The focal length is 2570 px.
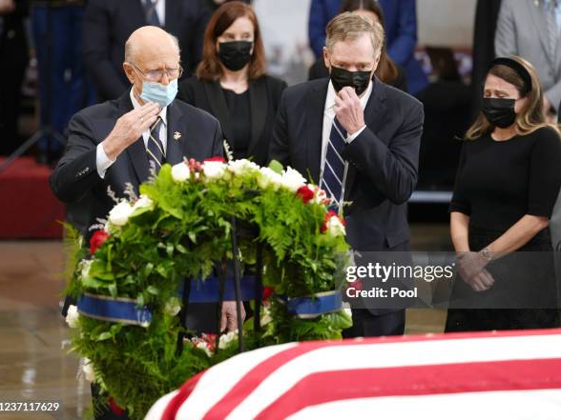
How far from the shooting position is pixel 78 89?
18876 millimetres

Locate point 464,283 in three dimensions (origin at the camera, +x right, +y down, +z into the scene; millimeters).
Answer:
(755, 302, 10578)

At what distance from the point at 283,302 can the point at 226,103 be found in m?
4.93

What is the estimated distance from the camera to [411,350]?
22.2ft

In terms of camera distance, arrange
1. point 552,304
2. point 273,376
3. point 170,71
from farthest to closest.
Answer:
point 552,304, point 170,71, point 273,376

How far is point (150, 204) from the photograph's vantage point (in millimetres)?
7059

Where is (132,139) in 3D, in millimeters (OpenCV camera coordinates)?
(-496, -236, 8594)

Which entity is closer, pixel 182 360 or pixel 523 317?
pixel 182 360

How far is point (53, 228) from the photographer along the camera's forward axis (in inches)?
738

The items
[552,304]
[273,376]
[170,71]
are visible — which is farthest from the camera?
[552,304]

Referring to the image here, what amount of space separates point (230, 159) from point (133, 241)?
534mm

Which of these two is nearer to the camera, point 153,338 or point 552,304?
point 153,338

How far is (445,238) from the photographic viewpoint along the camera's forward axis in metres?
19.5

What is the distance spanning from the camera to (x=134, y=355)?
7090 mm

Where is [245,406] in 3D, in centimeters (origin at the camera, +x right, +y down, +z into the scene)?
(-9, 48, 629)

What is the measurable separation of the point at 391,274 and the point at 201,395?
3041mm

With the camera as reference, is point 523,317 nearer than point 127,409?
No

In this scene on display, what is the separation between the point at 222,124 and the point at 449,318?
194cm

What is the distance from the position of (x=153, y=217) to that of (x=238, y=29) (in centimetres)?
526

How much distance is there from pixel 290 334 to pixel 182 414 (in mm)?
1102

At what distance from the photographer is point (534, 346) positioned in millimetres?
6953

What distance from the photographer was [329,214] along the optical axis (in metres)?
7.35

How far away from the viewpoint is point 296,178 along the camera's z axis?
7.31m
